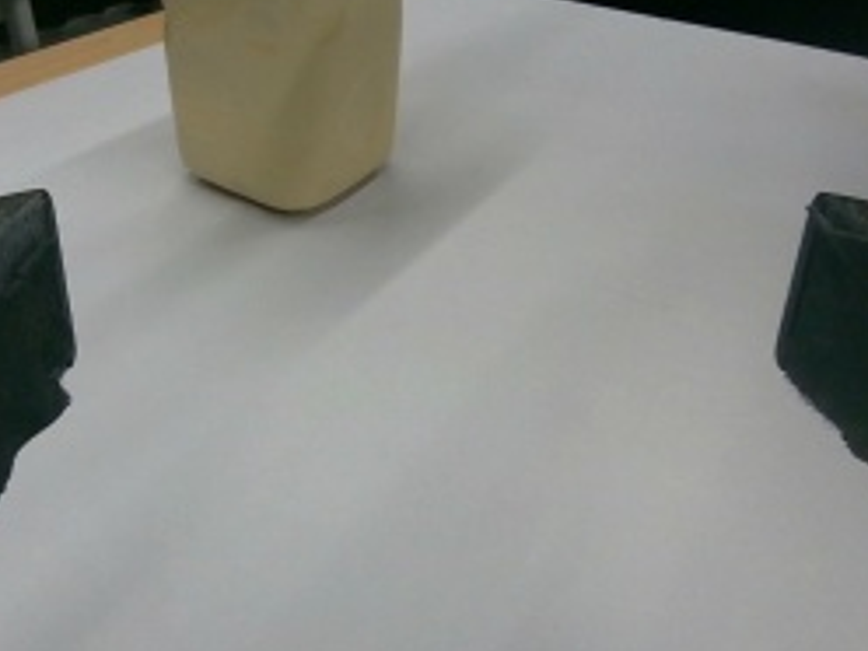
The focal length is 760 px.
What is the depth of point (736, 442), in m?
0.236
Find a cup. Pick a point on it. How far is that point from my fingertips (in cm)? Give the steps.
Where the fingertips would meet: pixel (439, 266), depth ~ 11.2 cm
Cup: pixel (278, 54), depth ~ 28.7 cm
Forward = object depth - fingertip depth = 28.7 - 11.2 = 17.5 cm
Right of the fingertips ~ -4.5 cm
Down from the fingertips ~ -7.7 cm
Straight-line distance = sqrt(forward**2 + right**2 + down**2) = sqrt(17.5**2 + (-4.5)**2 + (-7.7)**2) = 19.6 cm
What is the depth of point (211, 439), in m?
0.229
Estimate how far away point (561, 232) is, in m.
0.330
